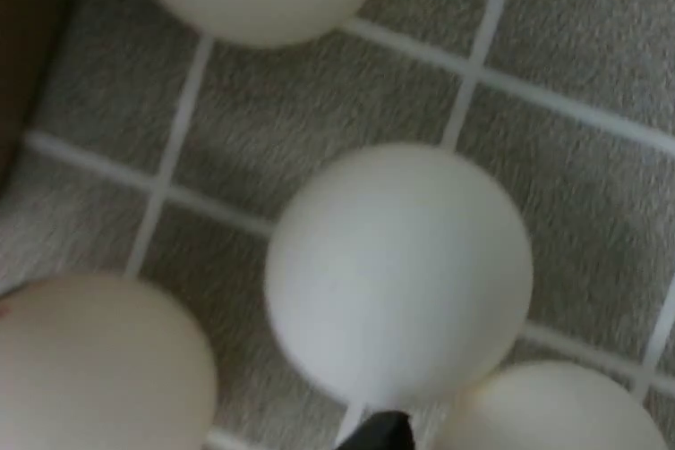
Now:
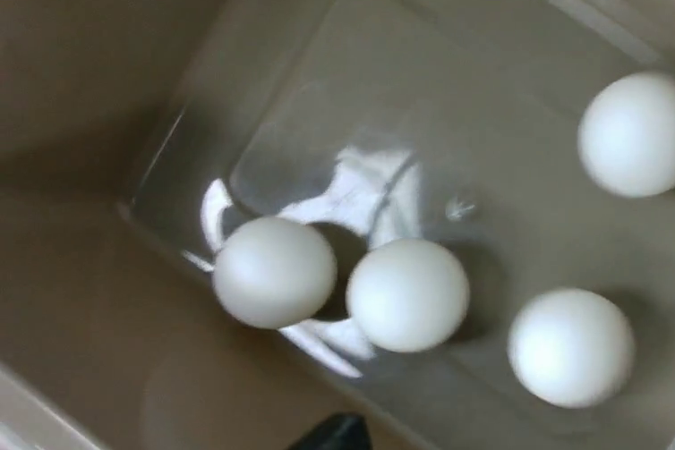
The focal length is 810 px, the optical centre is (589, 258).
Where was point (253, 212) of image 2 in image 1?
out of view
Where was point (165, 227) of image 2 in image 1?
out of view
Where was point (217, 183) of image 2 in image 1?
out of view
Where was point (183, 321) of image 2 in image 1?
out of view
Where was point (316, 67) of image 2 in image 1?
out of view
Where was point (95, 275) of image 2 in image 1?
out of view
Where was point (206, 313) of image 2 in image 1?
out of view
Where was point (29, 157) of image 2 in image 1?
out of view
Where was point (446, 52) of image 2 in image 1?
out of view
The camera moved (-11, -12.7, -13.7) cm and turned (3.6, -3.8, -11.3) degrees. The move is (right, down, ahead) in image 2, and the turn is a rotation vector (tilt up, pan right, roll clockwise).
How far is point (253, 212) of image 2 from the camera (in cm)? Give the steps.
Same point in image 1: out of view, so can't triangulate
Estimated depth ~ 31.9 cm
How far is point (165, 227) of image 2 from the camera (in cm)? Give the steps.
Same point in image 1: out of view, so can't triangulate
Estimated depth ~ 32.4 cm
